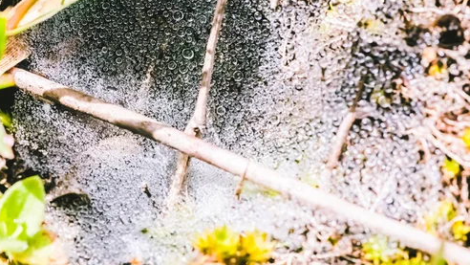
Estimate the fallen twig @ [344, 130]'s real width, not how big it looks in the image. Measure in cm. 0.3 cm
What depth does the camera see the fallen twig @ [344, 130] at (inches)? 8.2 in
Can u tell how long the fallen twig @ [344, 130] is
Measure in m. 0.026 m
